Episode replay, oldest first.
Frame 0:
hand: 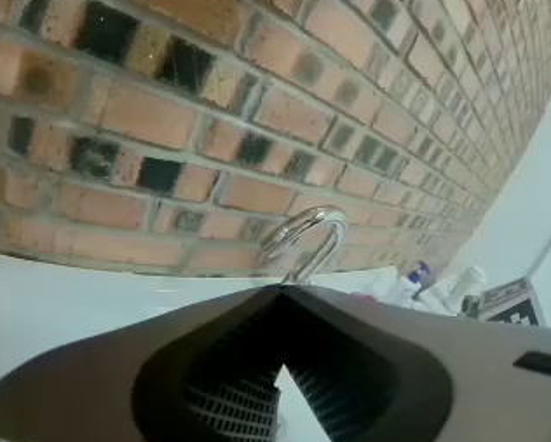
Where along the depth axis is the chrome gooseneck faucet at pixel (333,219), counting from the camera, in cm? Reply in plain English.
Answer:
Roughly 33.7 cm.
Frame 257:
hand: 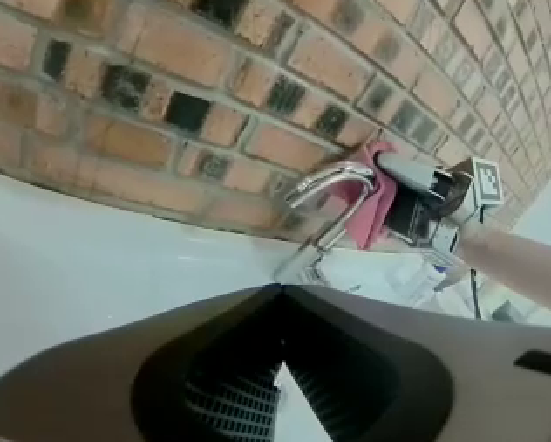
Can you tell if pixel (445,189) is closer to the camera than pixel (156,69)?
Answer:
No
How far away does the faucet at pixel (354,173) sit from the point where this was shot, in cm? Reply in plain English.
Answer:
Roughly 29.1 cm.
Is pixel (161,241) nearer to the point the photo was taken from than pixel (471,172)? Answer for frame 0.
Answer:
Yes
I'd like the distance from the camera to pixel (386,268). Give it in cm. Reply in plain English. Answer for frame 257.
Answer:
Around 67.6 cm.
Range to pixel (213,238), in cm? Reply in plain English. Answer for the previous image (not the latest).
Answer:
Around 38.9 cm.
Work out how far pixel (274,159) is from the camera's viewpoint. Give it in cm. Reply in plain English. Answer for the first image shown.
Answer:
Estimated at 34.1 cm.
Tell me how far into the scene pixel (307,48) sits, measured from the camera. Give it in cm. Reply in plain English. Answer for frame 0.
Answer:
25.2 cm or so.
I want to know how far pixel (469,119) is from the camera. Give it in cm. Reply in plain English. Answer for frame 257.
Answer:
I'd estimate 42.1 cm.
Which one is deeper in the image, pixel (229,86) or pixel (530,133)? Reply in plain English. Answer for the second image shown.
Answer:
pixel (530,133)
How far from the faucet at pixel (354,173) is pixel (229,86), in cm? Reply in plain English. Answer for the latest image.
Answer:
It's about 17.4 cm.
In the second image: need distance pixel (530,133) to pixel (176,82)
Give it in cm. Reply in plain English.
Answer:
Around 93.7 cm.
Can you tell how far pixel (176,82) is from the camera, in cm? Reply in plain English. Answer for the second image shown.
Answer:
Roughly 23.9 cm from the viewpoint.
